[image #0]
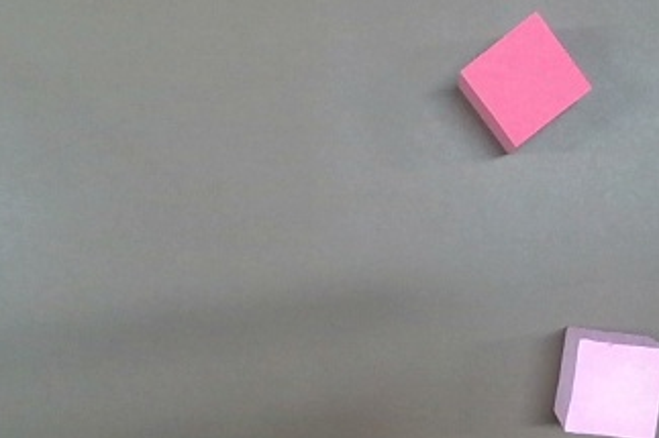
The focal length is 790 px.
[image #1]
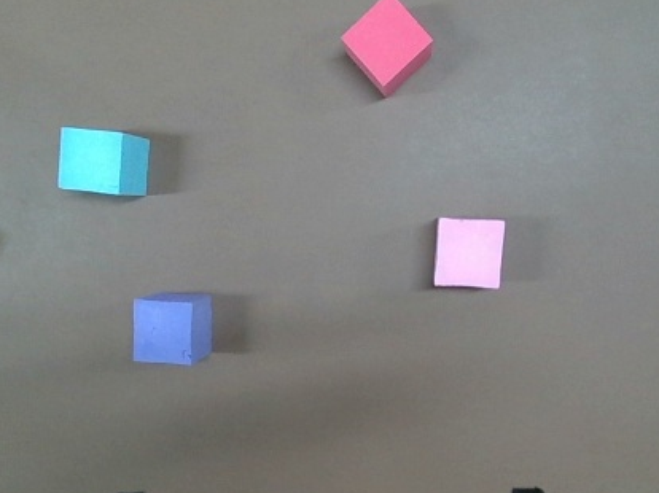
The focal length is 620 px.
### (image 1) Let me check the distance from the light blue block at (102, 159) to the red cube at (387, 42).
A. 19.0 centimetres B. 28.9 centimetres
B. 28.9 centimetres

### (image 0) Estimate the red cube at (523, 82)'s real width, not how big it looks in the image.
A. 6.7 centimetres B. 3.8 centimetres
A. 6.7 centimetres

